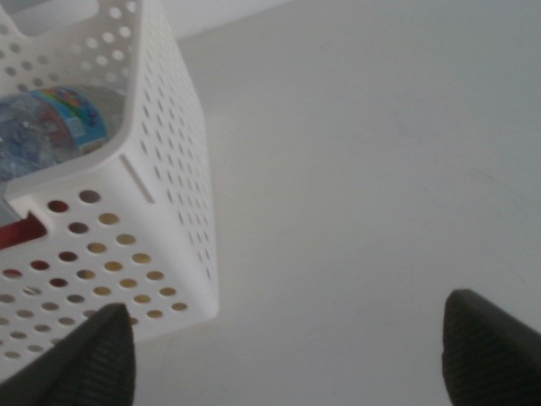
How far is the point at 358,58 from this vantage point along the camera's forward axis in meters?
0.474

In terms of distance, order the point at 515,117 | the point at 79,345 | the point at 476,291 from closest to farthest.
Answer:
the point at 79,345 → the point at 476,291 → the point at 515,117

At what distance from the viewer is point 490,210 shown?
307 millimetres

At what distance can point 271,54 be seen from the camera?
0.529 m

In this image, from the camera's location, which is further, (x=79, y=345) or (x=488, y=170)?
(x=488, y=170)

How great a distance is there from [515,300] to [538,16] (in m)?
0.291

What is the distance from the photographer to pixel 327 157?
38.7cm

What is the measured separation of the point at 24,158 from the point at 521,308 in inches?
13.11

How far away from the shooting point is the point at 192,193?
12.68 inches

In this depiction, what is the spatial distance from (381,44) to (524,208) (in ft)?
0.780

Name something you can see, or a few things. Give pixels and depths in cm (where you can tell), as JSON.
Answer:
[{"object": "dustbin", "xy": [170, 169], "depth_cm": 27.7}, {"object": "red can", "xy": [12, 238]}, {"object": "water bottle", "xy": [35, 126]}]

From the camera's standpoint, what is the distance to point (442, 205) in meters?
0.320

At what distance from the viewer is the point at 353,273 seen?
0.995ft

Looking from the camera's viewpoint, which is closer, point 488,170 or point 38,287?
point 38,287

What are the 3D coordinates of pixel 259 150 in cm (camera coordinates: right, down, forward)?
(-0.9, -4.3, 41.9)

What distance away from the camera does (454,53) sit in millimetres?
433

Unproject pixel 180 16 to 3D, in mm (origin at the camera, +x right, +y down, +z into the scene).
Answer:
(-105, -219, 601)

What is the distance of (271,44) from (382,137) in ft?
0.713
